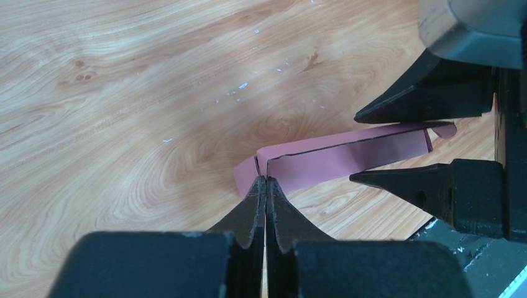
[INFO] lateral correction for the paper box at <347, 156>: right
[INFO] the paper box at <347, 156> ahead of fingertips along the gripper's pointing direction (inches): 0.8
